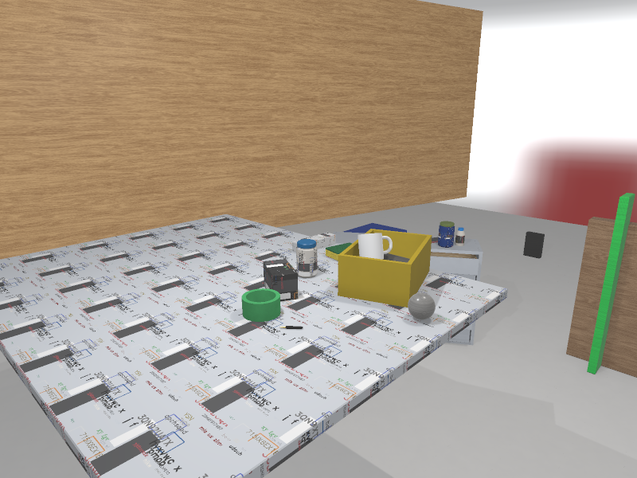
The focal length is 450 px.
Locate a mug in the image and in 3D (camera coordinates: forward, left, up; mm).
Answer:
(373, 245), at (1278, -155, -19)

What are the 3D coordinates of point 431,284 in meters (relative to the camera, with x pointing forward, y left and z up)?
(1.341, -0.339, -0.134)

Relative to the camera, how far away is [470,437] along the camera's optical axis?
182.3 centimetres

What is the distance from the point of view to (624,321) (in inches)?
86.78

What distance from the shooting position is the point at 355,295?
1.24 meters

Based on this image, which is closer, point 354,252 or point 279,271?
point 279,271

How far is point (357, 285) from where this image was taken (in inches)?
48.27

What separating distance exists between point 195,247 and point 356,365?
97.7cm

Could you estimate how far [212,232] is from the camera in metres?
1.91

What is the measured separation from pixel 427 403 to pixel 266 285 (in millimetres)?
1155

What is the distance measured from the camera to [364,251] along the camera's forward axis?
128.6 cm

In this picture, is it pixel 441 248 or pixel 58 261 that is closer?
pixel 58 261

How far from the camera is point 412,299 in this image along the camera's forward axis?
110.4 cm

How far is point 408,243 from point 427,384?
103.6cm

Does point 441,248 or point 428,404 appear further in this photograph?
point 441,248

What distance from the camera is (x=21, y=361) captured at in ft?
3.08

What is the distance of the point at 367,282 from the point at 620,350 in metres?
1.77

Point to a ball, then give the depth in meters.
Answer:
[421, 306], 1.082 meters

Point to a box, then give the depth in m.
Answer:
(281, 279), 1.206 m

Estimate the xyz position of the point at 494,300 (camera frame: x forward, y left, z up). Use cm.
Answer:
(124.5, -48.9, -17.1)
